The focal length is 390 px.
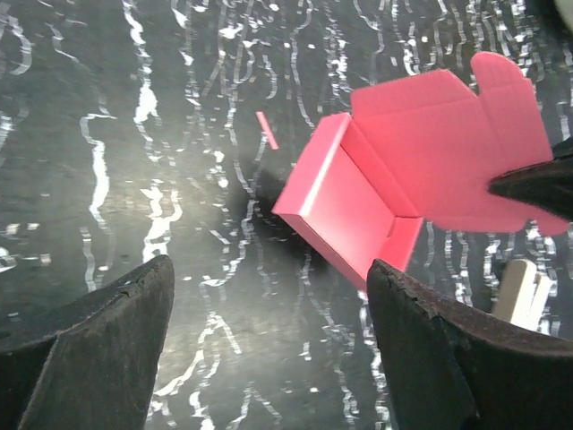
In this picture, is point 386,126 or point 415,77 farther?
point 386,126

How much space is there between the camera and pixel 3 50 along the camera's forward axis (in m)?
0.255

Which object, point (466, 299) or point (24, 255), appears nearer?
point (24, 255)

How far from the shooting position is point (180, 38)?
1.025 ft

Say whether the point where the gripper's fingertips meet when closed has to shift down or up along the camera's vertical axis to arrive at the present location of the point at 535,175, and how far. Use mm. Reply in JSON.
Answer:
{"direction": "up", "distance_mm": 42}

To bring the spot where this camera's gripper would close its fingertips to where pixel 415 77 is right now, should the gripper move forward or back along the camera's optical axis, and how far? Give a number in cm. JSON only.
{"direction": "forward", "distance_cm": 7.0}

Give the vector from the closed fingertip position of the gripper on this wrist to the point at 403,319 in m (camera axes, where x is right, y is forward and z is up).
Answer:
(0.039, -0.040, -0.010)

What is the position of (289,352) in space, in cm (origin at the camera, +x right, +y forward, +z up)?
(0.3, 33.2, -11.8)

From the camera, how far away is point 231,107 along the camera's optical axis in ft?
1.075

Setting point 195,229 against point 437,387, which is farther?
point 195,229

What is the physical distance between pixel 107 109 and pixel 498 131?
261 millimetres

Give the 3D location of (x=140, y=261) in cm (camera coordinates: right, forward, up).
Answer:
(-10.9, 28.4, -3.4)

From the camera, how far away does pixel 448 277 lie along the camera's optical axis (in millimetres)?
427

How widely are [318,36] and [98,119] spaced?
0.220 metres

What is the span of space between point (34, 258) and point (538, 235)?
55.9cm

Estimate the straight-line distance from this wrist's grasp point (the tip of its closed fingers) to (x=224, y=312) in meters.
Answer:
0.177

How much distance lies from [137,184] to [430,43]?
0.362 meters

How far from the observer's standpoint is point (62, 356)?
2.74 inches

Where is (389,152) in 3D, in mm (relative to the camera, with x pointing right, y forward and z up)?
(71, 271, 43)

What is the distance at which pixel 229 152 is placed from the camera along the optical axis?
32.3 cm

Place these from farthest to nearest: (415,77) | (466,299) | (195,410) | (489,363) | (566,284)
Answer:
(566,284) → (466,299) → (195,410) → (415,77) → (489,363)

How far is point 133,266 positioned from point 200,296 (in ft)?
0.182

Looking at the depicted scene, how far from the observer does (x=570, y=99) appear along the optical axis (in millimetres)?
570

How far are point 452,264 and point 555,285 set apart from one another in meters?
0.196

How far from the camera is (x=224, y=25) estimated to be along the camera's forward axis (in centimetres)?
33.1

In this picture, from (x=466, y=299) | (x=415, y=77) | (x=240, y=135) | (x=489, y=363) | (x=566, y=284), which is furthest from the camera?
(x=566, y=284)

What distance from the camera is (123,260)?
0.278 meters
